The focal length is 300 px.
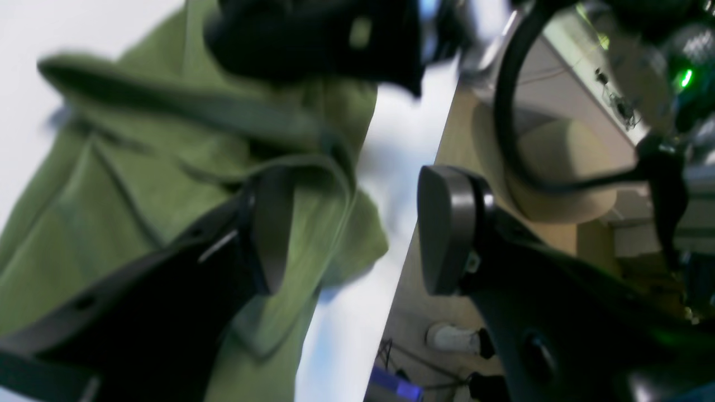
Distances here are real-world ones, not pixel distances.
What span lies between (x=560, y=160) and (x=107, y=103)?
1681 mm

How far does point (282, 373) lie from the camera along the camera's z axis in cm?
17.2

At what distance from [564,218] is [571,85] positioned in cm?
70.8

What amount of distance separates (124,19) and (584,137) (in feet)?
5.995

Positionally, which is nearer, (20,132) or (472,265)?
(472,265)

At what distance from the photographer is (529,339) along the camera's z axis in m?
0.068

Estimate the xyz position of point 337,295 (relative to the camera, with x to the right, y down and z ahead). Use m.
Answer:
(-0.018, 0.065, 0.217)

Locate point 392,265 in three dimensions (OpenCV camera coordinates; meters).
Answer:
(0.024, 0.050, 0.248)

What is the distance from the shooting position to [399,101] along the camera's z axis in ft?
0.954

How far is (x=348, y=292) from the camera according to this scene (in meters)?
0.222

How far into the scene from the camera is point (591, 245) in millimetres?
2034

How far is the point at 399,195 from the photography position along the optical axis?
0.266 metres

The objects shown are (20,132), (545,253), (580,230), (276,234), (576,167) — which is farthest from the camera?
(580,230)

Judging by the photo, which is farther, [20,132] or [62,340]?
[20,132]

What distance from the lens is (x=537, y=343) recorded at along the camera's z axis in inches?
2.61

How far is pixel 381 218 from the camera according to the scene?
0.825 ft

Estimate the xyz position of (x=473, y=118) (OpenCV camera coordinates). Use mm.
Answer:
(566, -440, 1556)

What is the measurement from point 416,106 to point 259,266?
258mm

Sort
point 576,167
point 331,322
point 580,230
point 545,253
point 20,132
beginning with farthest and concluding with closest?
point 580,230, point 576,167, point 331,322, point 20,132, point 545,253

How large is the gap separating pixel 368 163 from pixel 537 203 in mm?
1630

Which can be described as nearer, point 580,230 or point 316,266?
point 316,266

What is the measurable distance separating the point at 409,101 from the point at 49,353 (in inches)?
11.77

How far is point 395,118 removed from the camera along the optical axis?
283 mm
